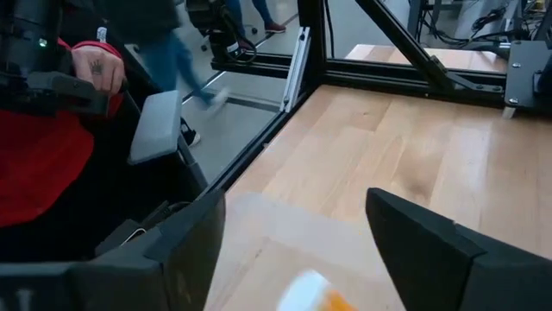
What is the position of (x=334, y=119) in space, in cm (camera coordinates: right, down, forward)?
(10.1, -6.0, 46.1)

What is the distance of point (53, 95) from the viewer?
31.5 cm

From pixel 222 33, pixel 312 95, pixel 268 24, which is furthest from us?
pixel 268 24

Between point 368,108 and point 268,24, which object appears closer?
point 368,108

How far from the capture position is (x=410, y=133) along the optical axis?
1.324 ft

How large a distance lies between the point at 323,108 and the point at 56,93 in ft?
1.250

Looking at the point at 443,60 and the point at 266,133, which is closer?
the point at 266,133

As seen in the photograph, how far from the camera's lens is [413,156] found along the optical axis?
0.369 m

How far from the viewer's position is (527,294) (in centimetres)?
4.5

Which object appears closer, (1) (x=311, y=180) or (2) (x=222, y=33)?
(1) (x=311, y=180)

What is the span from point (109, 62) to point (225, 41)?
0.280 m

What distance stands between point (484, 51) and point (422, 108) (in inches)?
9.44

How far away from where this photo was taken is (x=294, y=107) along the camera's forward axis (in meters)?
0.510

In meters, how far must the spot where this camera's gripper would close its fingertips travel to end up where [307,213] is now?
0.230

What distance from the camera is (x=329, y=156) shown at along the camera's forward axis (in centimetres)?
39.8

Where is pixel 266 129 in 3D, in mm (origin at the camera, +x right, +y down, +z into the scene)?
(-13, -45, 468)

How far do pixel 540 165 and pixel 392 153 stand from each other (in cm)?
16.2

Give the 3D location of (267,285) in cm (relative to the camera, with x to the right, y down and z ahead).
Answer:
(-0.6, 13.0, 27.7)

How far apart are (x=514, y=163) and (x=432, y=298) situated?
36.6 cm

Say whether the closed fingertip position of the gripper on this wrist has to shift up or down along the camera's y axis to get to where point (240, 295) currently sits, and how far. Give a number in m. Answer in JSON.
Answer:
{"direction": "down", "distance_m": 0.120}

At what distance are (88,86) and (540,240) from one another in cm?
51.9

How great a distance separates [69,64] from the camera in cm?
37.6

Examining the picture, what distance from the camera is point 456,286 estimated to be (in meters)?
0.060

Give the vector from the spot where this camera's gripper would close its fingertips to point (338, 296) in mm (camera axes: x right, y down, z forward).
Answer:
(50, 113, 146)

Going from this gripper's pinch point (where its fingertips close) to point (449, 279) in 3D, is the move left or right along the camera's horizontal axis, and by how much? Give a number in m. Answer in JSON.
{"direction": "right", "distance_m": 0.030}

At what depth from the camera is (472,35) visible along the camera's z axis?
2.060 metres

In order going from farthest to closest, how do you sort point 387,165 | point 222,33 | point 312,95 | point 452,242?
point 222,33
point 312,95
point 387,165
point 452,242
